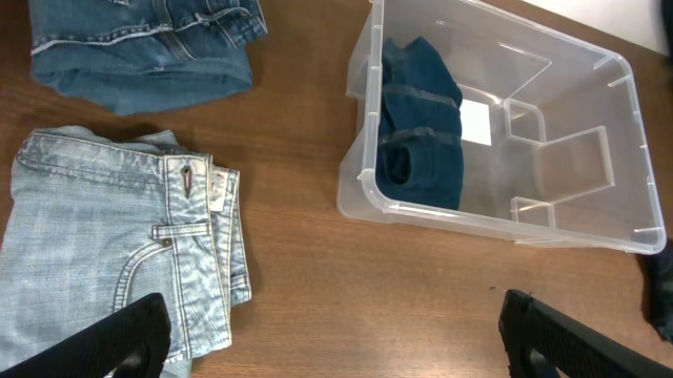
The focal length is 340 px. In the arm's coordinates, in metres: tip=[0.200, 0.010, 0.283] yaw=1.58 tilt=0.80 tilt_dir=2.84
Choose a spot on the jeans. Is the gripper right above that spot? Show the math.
Jeans: at (141, 56)
Spot straight below the gripper: (252, 295)
Offset right in the image ~ -0.130 m
Offset up in the image ~ 0.225 m
Image right, in the arm's axes = (cos(yaw), sin(yaw)) = (cos(1.58), sin(1.58)) = (-0.009, 1.000)
Image up, in the arm's axes = (-sin(yaw), cos(yaw)) = (-1.000, -0.009)
Move = offset right * image right + offset up * image up = -0.130 * (-0.009, 1.000) + 0.225 * (-1.000, -0.009) = (-0.224, -0.132) m
Goal = tip + move = (0.200, 0.010) + (-0.224, -0.132) = (-0.024, -0.122) m
Distance to move = sqrt((-0.224)**2 + (-0.132)**2) = 0.260 m
Lined up (within 0.02 m)? 0.260 >= 0.02, so no
